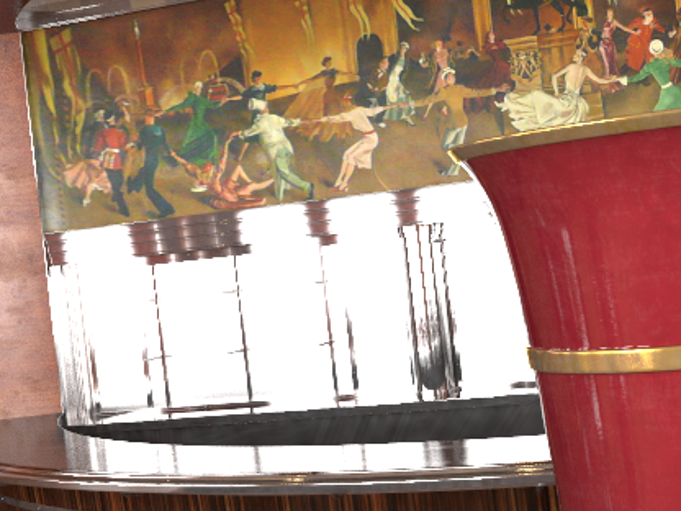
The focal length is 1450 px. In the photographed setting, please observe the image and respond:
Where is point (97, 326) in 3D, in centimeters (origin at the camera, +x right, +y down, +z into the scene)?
(-161, 47, 953)

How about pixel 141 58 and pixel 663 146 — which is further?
pixel 141 58

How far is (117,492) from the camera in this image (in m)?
6.56

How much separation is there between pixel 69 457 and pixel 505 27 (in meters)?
3.62

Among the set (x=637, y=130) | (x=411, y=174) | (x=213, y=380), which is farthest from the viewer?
(x=213, y=380)

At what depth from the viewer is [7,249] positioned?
9.30m

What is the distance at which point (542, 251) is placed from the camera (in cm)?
133

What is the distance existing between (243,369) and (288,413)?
662 mm

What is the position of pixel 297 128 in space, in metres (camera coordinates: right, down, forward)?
(-0.27, -0.78, 8.94)

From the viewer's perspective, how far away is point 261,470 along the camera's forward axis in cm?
598

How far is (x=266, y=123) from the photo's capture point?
8990 millimetres

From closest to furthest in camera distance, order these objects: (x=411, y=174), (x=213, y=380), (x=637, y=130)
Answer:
(x=637, y=130) < (x=411, y=174) < (x=213, y=380)

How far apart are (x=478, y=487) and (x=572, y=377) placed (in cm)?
449

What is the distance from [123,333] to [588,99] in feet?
10.8

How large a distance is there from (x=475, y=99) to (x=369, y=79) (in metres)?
0.65

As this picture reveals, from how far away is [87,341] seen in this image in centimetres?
955

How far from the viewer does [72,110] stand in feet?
30.5

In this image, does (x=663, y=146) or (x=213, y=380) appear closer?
(x=663, y=146)

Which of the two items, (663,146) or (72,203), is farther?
(72,203)

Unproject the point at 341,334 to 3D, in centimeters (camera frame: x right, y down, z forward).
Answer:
(0, 50, 913)

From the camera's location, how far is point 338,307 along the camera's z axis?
30.0ft

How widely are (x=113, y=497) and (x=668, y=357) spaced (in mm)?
5558

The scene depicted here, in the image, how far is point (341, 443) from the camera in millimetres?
8701
